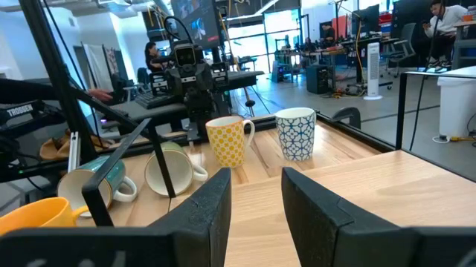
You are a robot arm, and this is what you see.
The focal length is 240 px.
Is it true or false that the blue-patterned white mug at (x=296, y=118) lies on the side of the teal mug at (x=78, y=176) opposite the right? False.
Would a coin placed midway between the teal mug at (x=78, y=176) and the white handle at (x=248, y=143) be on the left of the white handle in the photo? Yes.
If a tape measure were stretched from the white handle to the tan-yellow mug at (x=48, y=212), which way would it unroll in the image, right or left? Left.
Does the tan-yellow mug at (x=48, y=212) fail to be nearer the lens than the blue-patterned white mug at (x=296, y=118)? No.
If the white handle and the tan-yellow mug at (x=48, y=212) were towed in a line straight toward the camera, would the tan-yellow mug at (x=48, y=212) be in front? Yes.
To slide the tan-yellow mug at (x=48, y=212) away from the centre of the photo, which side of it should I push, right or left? Right.
